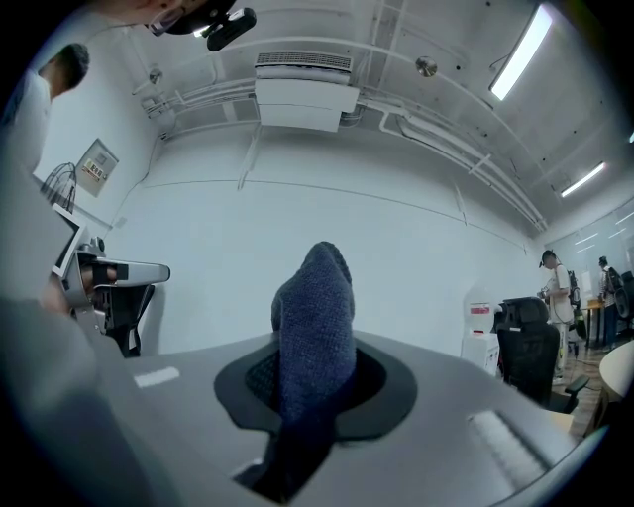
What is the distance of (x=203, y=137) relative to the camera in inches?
59.23

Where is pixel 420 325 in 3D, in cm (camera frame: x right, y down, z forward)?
(85.7, 61.0, 104.2)

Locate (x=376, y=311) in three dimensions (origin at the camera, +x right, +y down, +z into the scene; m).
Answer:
(0.445, 0.446, 1.052)

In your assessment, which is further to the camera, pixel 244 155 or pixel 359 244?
pixel 244 155

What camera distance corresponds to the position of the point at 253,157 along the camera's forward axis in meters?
1.417

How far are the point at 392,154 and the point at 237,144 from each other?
1.982m

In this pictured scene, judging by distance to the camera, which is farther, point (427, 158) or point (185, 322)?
point (427, 158)

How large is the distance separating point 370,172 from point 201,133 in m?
2.487

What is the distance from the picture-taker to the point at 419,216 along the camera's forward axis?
137.5 cm

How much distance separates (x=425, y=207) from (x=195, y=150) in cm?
294.6

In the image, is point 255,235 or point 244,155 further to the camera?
point 244,155

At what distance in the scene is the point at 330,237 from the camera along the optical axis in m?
1.198

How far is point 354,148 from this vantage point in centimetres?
160.6

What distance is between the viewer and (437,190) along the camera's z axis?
1.548m

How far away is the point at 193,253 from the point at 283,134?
1.734m

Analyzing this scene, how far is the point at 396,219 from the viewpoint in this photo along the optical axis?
132.7 centimetres

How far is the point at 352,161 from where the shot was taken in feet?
4.973
